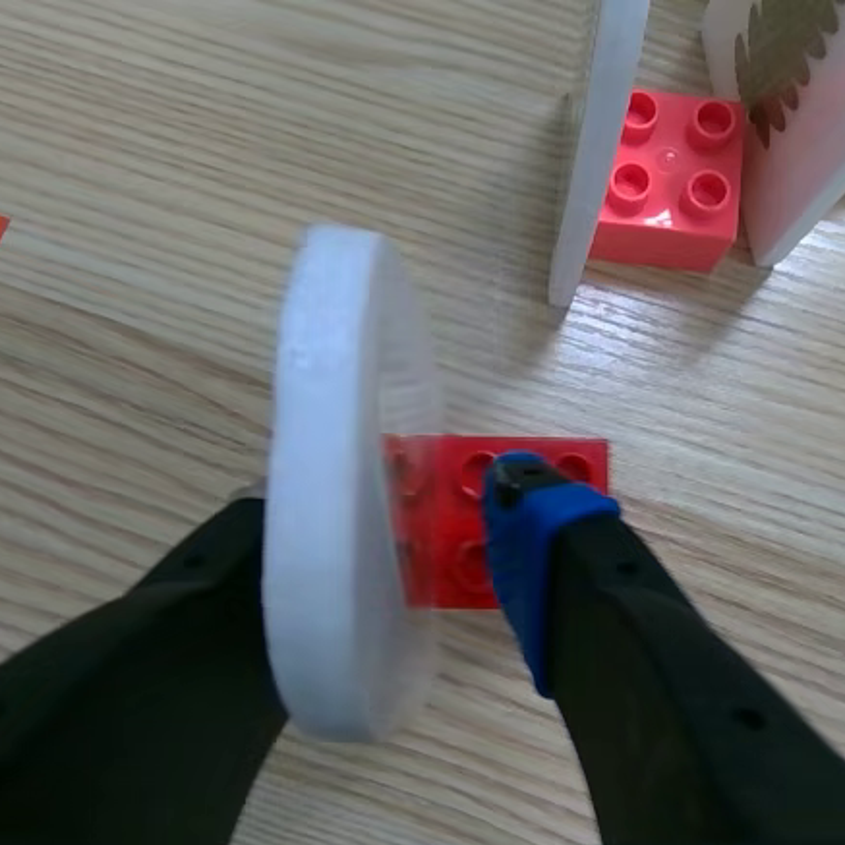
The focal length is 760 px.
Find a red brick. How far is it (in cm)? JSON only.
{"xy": [671, 178], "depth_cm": 16.2}
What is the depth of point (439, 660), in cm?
16.6
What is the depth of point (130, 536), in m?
0.168
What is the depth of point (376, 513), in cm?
8.9
